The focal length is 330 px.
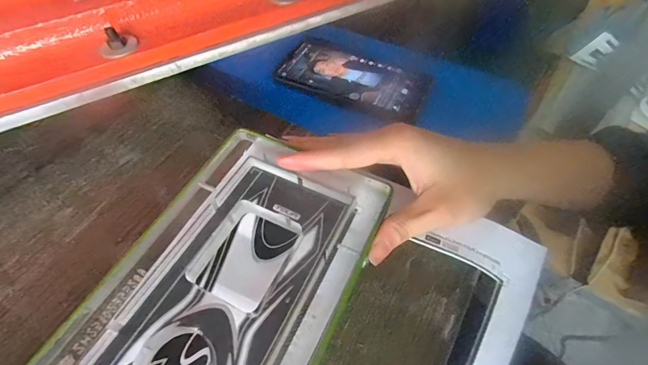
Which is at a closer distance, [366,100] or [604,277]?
[366,100]

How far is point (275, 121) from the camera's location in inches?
11.99

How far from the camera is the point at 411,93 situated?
0.333m

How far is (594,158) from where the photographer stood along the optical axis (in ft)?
0.826

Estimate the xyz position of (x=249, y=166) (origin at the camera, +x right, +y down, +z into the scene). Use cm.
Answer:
(-5.7, -1.2, 25.0)

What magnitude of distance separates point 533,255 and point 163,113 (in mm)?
327

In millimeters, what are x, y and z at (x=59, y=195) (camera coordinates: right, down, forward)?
(-209, 10, 259)

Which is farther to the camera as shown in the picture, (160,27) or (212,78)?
(212,78)

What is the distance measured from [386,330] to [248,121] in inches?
8.31

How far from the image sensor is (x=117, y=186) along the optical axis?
0.867 feet

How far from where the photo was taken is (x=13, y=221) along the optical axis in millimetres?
249

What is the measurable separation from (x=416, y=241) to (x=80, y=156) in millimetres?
288

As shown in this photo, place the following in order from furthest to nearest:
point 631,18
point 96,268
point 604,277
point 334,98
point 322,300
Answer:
point 631,18, point 604,277, point 334,98, point 96,268, point 322,300

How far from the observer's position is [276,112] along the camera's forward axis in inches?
12.39

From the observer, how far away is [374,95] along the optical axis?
33.3 centimetres

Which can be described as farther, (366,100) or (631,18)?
(631,18)

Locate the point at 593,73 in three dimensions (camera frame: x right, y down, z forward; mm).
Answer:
(630, -253, 764)

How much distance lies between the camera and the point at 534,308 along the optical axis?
1.896ft

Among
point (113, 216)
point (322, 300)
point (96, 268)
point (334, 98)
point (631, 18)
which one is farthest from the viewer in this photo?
point (631, 18)

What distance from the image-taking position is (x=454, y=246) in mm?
223

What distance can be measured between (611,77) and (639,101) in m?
0.093

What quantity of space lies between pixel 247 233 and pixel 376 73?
22.3cm

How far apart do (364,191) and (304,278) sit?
0.077m
